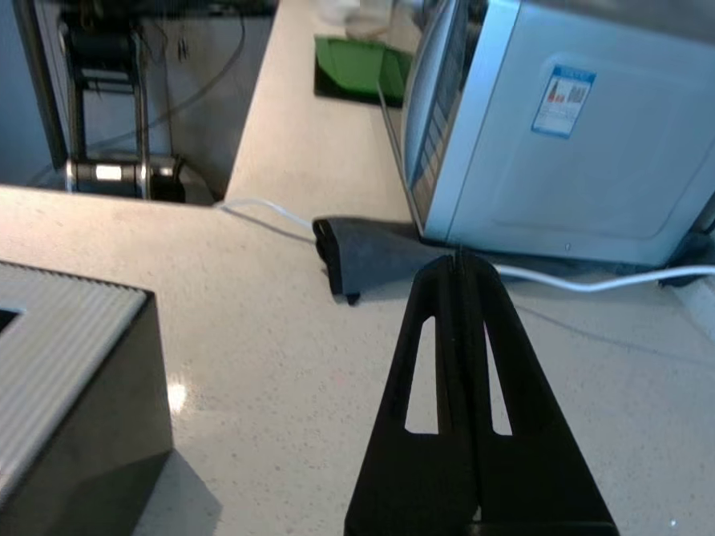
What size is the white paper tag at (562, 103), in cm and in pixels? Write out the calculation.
True size ≈ 6.3 cm
Edge pixels: (550, 133), (576, 69)
Apparent size = √((576 - 550)² + (133 - 69)²) = 69 px
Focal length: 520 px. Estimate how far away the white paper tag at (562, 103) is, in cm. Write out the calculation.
Depth = focal length · true size / apparent size = 520 · 6.3 / 69 = 47.5 cm
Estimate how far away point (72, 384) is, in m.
0.23
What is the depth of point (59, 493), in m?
0.22
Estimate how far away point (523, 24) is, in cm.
45.1
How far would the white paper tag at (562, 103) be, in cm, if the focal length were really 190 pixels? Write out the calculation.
Depth = focal length · true size / apparent size = 190 · 6.3 / 69 = 17.3 cm
